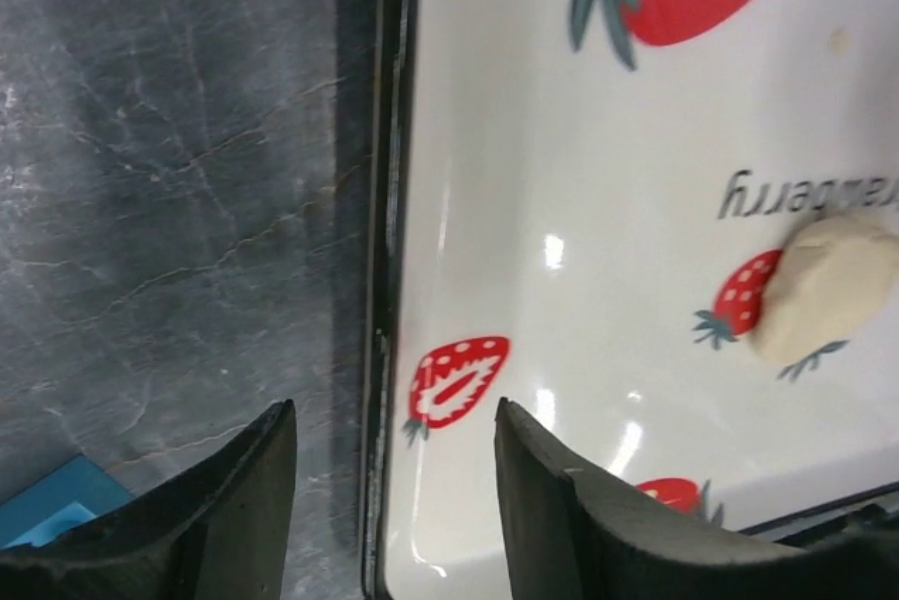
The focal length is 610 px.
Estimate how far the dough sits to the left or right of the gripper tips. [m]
right 0.16

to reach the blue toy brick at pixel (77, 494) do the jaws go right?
No.

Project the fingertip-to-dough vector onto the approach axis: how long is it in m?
0.08

